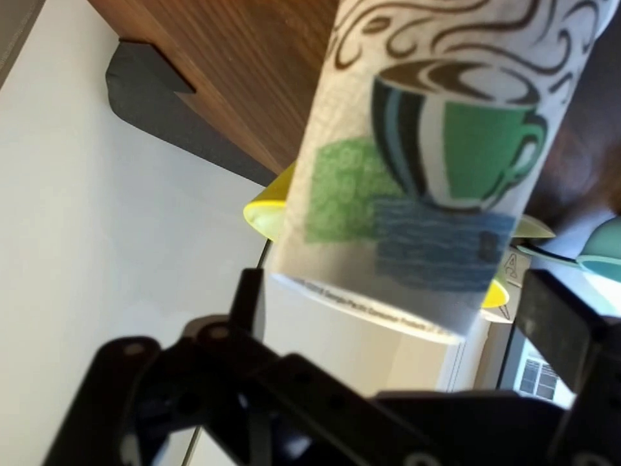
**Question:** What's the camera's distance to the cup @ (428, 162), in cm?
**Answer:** 11.4 centimeters or so.

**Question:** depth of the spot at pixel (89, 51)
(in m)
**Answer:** Somewhere near 1.517 meters.

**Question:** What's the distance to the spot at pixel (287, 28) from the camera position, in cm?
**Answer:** 22.3 centimeters, roughly.

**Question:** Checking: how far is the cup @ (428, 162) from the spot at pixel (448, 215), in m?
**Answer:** It's about 0.014 meters.

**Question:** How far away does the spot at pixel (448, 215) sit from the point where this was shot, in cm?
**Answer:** About 11.5 centimeters from the camera.

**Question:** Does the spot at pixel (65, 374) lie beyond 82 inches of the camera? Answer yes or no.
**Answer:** No.

